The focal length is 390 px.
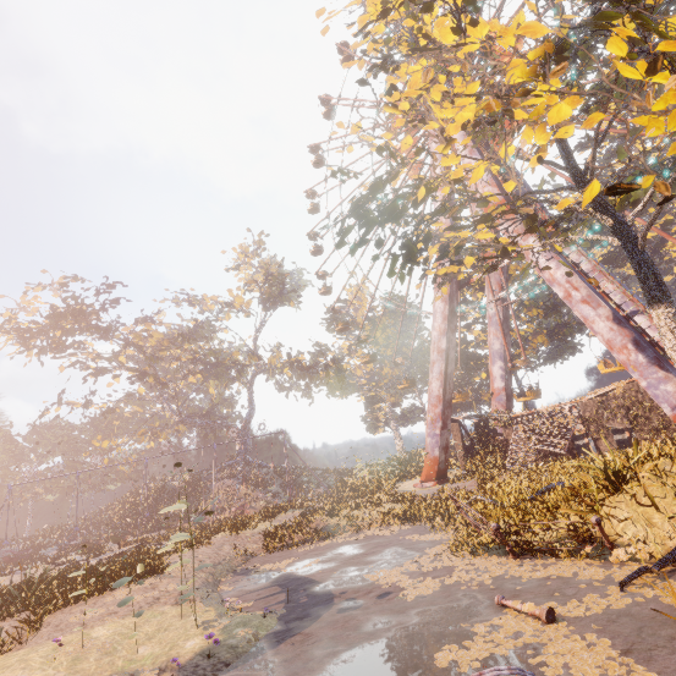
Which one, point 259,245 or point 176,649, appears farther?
point 259,245

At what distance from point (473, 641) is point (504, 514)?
228 inches

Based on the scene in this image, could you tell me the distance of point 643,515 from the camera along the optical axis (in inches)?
304

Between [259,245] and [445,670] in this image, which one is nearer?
[445,670]

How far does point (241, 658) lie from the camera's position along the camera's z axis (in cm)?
668

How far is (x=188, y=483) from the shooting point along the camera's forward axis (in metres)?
40.2

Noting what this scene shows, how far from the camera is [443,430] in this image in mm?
26045

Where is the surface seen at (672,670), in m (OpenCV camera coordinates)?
(3.62, 3.59, 4.23)

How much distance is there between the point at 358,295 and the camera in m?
73.7

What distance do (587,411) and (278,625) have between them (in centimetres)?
1982

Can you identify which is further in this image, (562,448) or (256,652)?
(562,448)

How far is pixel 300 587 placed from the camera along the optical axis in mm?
10141

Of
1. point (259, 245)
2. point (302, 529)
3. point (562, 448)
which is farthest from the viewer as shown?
point (259, 245)

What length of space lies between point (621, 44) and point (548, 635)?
30.3 ft

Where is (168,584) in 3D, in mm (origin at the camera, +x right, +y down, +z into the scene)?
(-4796, 6974, 11162)

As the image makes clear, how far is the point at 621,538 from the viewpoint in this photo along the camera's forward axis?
7.74 meters

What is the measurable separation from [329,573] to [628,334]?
1651cm

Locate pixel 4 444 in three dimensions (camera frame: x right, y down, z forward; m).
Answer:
(-55.86, 17.81, 66.15)

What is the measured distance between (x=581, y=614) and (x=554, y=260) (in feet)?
61.9

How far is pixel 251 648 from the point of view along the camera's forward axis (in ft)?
22.9

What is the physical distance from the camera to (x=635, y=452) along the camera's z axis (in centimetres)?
887

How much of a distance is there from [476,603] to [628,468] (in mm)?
4338

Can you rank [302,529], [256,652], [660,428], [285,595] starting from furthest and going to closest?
[660,428], [302,529], [285,595], [256,652]
